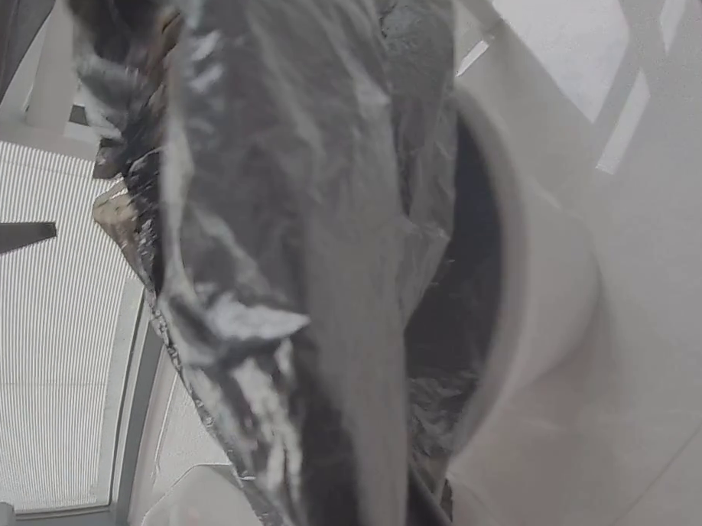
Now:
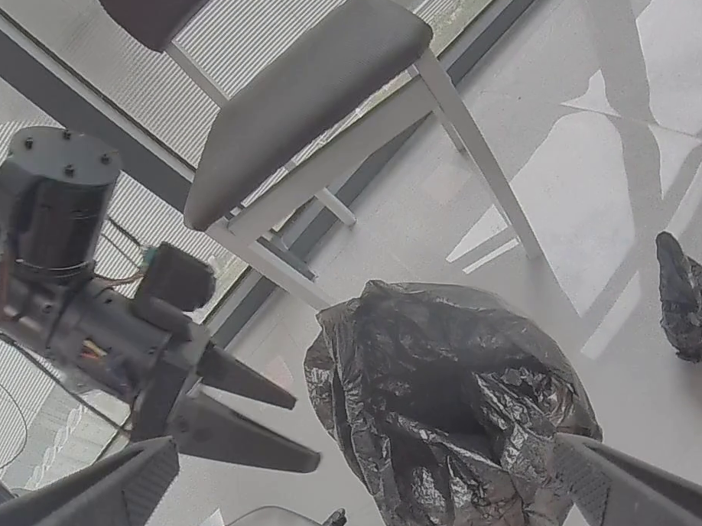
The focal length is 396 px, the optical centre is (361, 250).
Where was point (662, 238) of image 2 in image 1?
out of view
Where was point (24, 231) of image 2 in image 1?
moved
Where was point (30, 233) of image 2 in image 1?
moved
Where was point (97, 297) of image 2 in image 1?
moved
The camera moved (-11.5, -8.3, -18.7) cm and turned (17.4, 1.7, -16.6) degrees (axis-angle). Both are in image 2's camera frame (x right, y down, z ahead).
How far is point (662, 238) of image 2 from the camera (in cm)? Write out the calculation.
In image 1: out of view, so can't triangulate
Depth by eye ~ 35.7 cm
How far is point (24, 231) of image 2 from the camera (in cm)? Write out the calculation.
In image 1: it moved, so can't triangulate
Depth by eye ~ 14.5 cm
